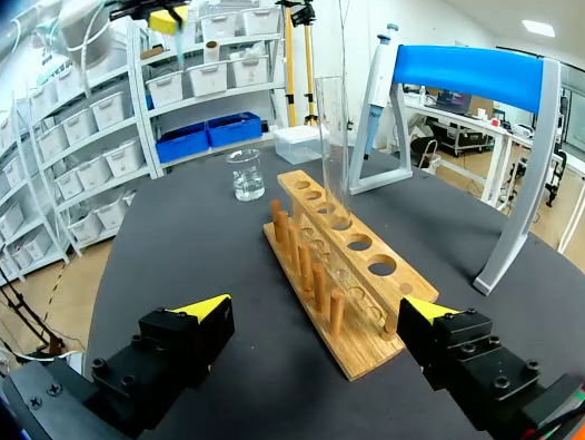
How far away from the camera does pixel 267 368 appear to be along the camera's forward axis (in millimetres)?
181

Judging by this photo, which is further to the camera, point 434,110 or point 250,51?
point 434,110

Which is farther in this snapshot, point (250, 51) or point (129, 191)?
point (129, 191)

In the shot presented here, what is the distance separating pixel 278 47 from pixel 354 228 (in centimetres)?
213.5

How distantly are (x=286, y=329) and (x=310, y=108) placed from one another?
201.2cm

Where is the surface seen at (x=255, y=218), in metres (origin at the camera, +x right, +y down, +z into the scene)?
(-0.062, -0.002, 0.388)

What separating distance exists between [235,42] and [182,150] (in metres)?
0.908

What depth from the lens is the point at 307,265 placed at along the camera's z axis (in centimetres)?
21.5

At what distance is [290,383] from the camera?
166mm

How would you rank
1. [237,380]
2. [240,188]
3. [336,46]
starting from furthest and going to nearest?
[336,46]
[240,188]
[237,380]

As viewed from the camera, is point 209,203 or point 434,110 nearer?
point 209,203

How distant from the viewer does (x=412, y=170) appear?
1.573 ft

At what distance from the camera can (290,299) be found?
0.247m

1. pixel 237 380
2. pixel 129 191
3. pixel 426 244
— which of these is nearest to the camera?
pixel 237 380

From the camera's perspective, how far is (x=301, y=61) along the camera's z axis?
1.983 meters

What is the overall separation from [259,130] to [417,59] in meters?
1.626

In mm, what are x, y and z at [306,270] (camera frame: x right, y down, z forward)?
(13, 47, 218)

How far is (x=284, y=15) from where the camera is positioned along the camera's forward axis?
1.282 meters

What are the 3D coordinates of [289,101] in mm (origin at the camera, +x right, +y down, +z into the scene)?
(-38, -902, 1643)

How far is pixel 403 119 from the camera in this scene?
377 millimetres

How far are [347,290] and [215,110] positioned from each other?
2257 mm

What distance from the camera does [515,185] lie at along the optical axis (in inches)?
70.28

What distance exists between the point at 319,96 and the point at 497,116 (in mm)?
4347
